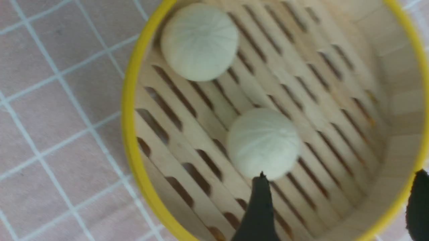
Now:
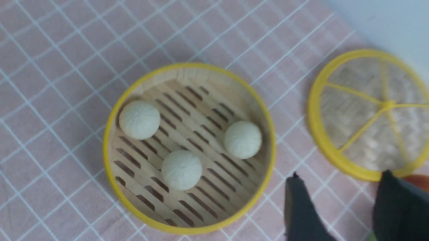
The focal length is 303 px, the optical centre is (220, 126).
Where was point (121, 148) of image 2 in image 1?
[154, 89]
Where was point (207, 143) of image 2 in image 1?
[301, 110]
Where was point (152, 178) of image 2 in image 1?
[198, 151]
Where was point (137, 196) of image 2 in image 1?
[167, 179]
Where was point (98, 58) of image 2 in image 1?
out of view
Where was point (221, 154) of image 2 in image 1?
[319, 132]
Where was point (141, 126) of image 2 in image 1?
[207, 55]
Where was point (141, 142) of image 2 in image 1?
[191, 84]
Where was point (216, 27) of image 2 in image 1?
out of view
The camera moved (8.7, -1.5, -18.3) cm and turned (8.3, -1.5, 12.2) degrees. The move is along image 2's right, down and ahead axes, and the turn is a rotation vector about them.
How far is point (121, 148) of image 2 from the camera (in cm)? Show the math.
In image 1: (154, 89)
Lens distortion: small
Corrected for the turn = (154, 89) rotated by (-8.3, 1.5, -12.2) degrees = (161, 147)
Disparity in x = 161 - 121 = 40 px
Pixels from centre = 161 - 220 = -59 px
Depth = (focal length * move right - pixels from centre * move ahead) / disparity = (303 * 8.7 - (-59) * (-18.3)) / 40 = (2636.1 - 1079.7) / 40 = 1556.4 / 40 = 38.9 cm
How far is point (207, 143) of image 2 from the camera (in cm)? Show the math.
In image 1: (301, 110)
Lens distortion: small
Corrected for the turn = (301, 110) rotated by (-8.3, 1.5, -12.2) degrees = (309, 136)
Disparity in x = 309 - 207 = 102 px
Pixels from centre = 309 - 220 = 89 px
Depth = (focal length * move right - pixels from centre * move ahead) / disparity = (303 * 8.7 - 89 * (-18.3)) / 102 = (2636.1 - (-1628.7)) / 102 = 4264.8 / 102 = 41.8 cm
